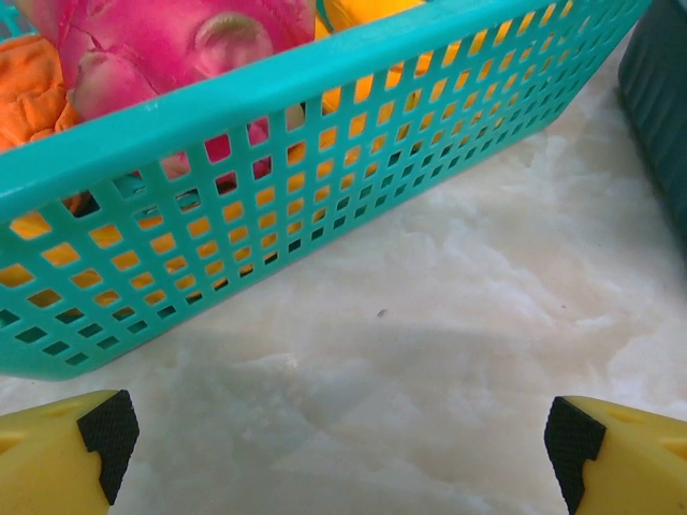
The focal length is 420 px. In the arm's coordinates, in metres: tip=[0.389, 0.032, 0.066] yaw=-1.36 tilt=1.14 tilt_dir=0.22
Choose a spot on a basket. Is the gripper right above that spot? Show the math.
Basket: pixel (323, 75)
Going straight down, the gripper lands at: (339, 474)
Error right in the image ≈ -0.004 m
Error up in the image ≈ 0.050 m
Image right, in the arm's axes = (cos(yaw), sin(yaw)) = (cos(-1.36), sin(-1.36)) = (0.209, -0.978)
Image up, in the arm's axes = (-sin(yaw), cos(yaw)) = (0.978, 0.209)
Move = error right * image right + error up * image up = -0.004 * (0.209, -0.978) + 0.050 * (0.978, 0.209) = (0.048, 0.014) m
Target = tip + move = (0.389, 0.032) + (0.048, 0.014) = (0.437, 0.046) m
Length of the move = sqrt(0.048^2 + 0.014^2) = 0.050 m
Lined up (within 0.02 m)? 0.050 >= 0.02, so no
